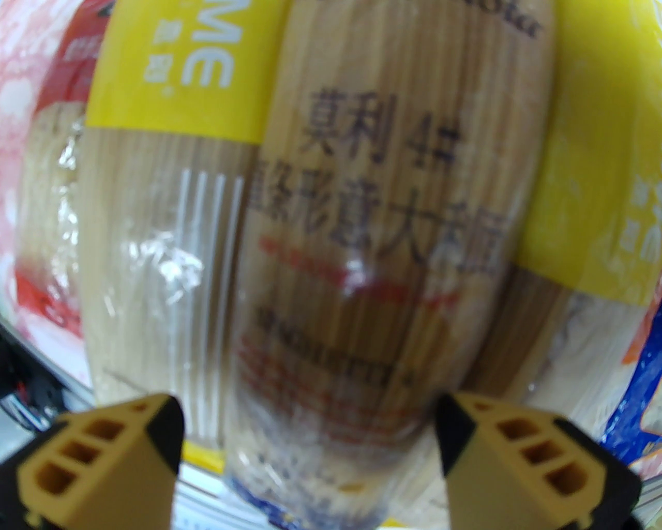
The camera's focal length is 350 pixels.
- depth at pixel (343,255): 7 cm
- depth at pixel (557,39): 6 cm
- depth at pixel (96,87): 10 cm
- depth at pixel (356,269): 7 cm
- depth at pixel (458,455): 7 cm
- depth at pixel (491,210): 6 cm
